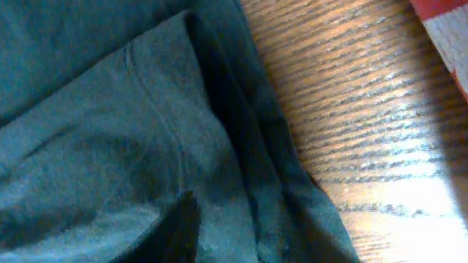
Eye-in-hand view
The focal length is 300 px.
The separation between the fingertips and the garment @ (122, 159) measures 2.2 inches.
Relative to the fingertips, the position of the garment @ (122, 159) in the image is higher.
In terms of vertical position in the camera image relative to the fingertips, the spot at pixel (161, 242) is further down.
